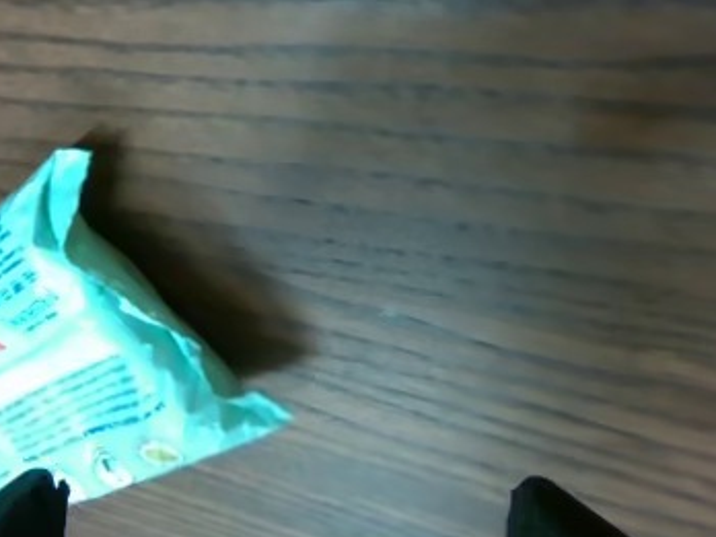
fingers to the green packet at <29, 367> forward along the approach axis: 6 cm
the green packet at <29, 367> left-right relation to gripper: left
